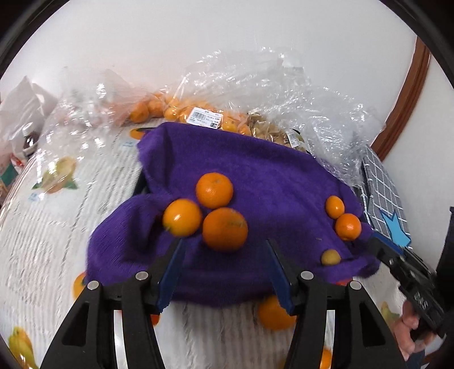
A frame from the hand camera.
[request] To put the smaller orange fruit at (334, 206) at the image centre by turning the camera, should the camera turn left or right?
[reply] Right.
[request] Would moving the smaller orange fruit at (334, 206) leftward in the camera view bring it horizontally closer to the small orange at (182, 218)?
[reply] Yes.
